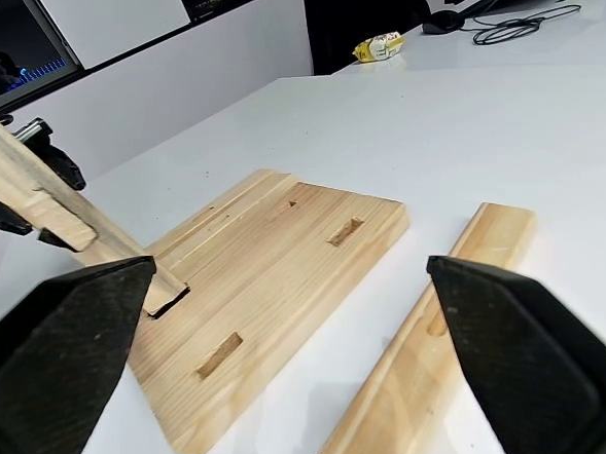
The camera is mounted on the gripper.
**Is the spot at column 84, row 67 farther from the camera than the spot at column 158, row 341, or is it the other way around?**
the spot at column 84, row 67

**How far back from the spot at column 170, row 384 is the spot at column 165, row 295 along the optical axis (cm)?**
5.8 cm

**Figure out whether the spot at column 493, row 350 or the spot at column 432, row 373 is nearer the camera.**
the spot at column 493, row 350

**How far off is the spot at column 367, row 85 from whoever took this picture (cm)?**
60.9 cm

